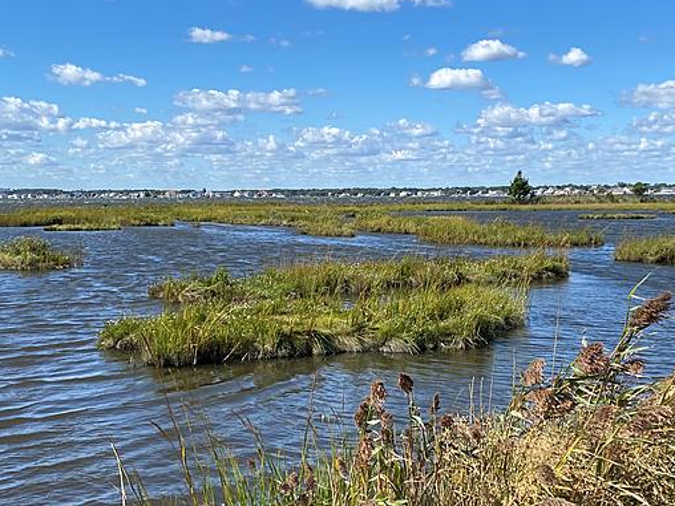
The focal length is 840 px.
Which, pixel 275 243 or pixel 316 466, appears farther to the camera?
pixel 275 243

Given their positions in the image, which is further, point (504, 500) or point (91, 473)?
point (91, 473)

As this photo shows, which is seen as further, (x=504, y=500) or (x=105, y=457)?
(x=105, y=457)

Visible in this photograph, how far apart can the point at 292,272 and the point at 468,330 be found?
5834 mm

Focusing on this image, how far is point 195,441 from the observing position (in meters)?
9.03

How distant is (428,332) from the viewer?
48.6 ft

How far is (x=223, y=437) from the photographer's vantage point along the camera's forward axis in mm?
9164

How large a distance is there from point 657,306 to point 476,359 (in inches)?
419

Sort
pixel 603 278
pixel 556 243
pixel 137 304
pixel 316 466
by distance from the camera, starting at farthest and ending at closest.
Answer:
pixel 556 243
pixel 603 278
pixel 137 304
pixel 316 466

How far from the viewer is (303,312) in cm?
1560

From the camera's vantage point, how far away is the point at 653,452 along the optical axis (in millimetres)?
3356

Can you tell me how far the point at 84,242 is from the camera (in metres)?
44.9

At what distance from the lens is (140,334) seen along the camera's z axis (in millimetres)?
13740

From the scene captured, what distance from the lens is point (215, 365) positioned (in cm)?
1340

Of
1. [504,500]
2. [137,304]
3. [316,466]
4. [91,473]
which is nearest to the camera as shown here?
[504,500]

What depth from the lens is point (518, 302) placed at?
1736cm

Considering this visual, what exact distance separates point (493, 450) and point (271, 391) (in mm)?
8493

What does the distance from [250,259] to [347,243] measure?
28.4 feet

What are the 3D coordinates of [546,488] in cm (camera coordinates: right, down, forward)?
(79, 89, 308)

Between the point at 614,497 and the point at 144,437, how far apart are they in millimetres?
6940

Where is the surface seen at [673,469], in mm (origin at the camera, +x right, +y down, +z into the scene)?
(1398, 905, 3348)

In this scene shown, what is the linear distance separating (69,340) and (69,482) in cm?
830

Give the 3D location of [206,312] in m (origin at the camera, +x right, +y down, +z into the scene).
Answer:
(-2.25, 1.05, 14.80)
